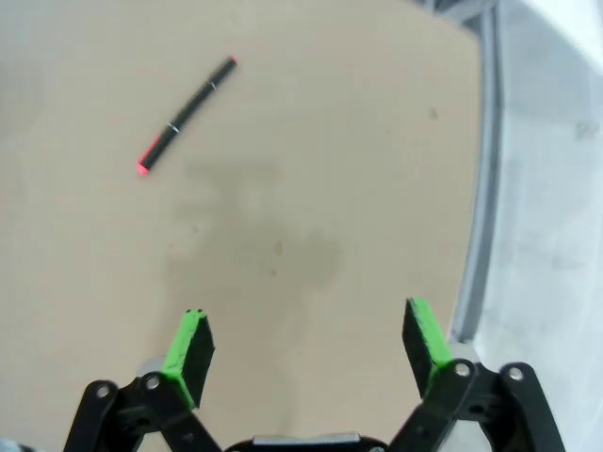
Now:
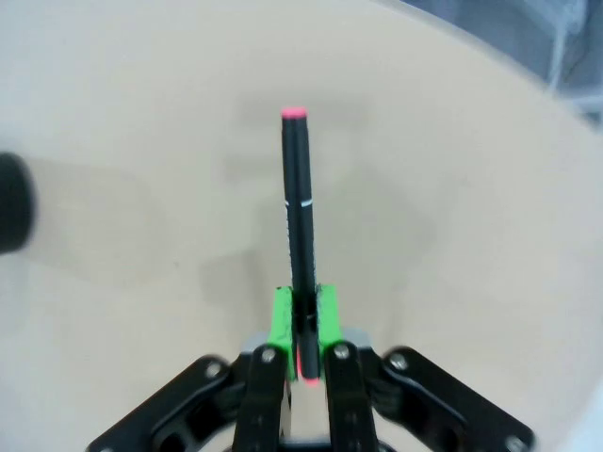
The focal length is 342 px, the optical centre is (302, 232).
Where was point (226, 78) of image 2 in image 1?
out of view
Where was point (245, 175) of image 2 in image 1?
[89, 39]
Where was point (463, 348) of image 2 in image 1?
[266, 135]
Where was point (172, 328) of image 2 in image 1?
[42, 152]
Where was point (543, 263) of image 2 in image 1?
[323, 64]
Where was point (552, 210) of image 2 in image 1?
[319, 27]
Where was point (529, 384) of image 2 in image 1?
[362, 180]
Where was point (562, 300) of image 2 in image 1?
[361, 96]
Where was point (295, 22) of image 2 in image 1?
out of view
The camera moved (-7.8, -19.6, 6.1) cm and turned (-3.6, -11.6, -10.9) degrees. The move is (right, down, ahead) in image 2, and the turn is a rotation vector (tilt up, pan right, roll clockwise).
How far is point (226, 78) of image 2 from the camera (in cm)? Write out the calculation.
Same point in image 1: out of view, so can't triangulate
Estimated depth: about 18.8 cm
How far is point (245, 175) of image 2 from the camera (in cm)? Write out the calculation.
Same point in image 1: (89, 39)
Lens distortion: too large to triangulate
Estimated depth: about 20.1 cm
